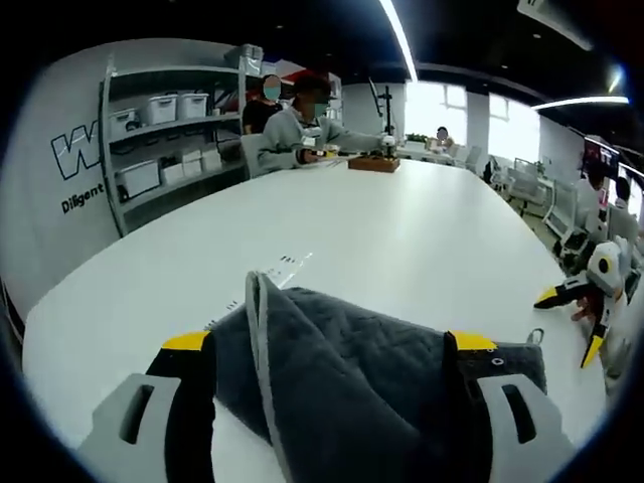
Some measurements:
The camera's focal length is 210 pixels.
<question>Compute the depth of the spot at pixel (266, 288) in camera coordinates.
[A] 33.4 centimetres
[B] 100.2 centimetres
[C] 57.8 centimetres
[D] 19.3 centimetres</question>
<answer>[D] 19.3 centimetres</answer>
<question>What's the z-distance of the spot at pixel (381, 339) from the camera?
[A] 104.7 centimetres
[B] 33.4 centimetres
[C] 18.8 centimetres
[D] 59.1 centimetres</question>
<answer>[C] 18.8 centimetres</answer>
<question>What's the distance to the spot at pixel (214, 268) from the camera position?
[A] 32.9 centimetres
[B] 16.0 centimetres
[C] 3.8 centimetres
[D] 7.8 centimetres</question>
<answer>[A] 32.9 centimetres</answer>
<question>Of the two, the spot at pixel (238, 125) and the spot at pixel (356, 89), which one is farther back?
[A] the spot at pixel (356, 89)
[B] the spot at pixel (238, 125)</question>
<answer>[A] the spot at pixel (356, 89)</answer>
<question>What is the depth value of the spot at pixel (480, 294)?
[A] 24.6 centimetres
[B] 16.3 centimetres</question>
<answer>[A] 24.6 centimetres</answer>
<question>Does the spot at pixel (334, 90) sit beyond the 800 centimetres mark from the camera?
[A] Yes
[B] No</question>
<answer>[B] No</answer>
